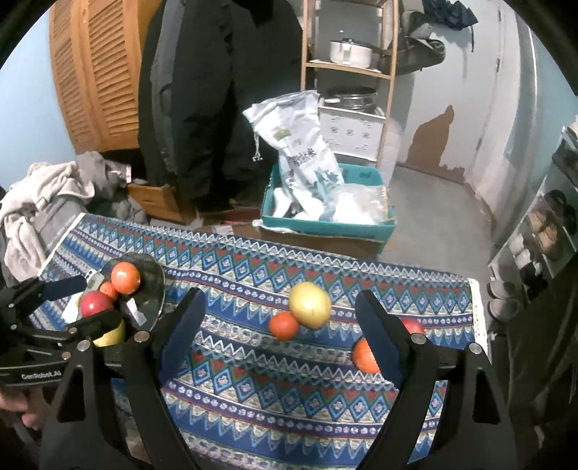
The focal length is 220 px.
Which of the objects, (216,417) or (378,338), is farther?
(216,417)

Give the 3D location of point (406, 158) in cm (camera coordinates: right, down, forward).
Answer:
(94.0, -55.4, 138.8)

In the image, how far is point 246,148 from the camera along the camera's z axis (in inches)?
24.51

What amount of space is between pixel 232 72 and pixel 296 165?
1.013 ft

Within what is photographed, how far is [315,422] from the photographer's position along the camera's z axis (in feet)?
0.770

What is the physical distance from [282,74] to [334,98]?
231 mm

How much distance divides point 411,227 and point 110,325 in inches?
47.82

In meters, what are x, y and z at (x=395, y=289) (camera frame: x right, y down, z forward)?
(0.223, 0.107, 0.378)

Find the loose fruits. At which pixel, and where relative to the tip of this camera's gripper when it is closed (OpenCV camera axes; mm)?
(310,304), offset (44, 68, 188)

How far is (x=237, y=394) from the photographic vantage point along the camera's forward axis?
0.878 ft

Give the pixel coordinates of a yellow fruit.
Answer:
(108,336)

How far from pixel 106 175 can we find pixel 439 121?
1952 millimetres

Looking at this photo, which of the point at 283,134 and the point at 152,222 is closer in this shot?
the point at 283,134

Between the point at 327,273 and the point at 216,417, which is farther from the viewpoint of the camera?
the point at 327,273

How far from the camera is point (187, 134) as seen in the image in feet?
1.684

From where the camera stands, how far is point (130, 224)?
0.500 meters

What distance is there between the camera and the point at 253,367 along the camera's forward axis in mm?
302

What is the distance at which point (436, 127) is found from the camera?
112.9cm

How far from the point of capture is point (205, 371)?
0.919ft
